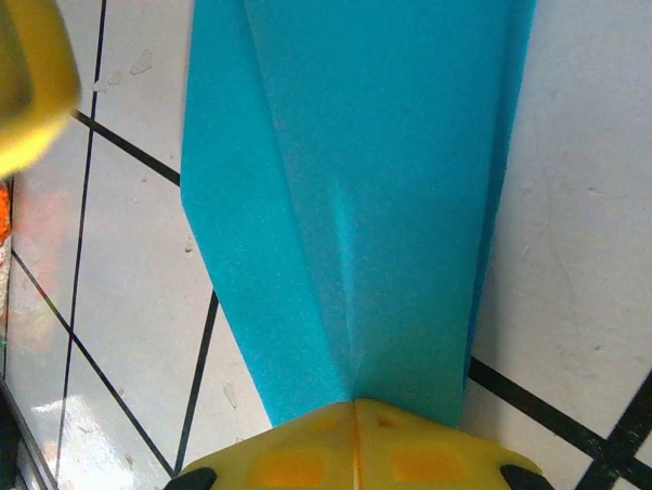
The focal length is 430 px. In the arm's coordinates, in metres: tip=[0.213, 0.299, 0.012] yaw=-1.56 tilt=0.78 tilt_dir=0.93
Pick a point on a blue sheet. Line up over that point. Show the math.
Blue sheet: at (350, 121)
Spot straight below the gripper: (363, 418)
Error right in the image ≈ 0.004 m
Error up in the image ≈ 0.063 m
Image right, in the arm's axes = (cos(yaw), sin(yaw)) = (cos(-1.56), sin(-1.56)) = (0.011, -1.000)
Image up, in the arm's axes = (-sin(yaw), cos(yaw)) = (1.000, 0.011)
Move = error right × image right + error up × image up = 0.004 × (0.011, -1.000) + 0.063 × (1.000, 0.011) = (0.063, -0.003) m
Target = tip + move = (0.213, 0.299) + (0.063, -0.003) = (0.276, 0.296) m
Distance to move = √(0.063² + (-0.003)²) = 0.063 m
Already lined up (within 0.02 m)? 0.063 ≥ 0.02, so no
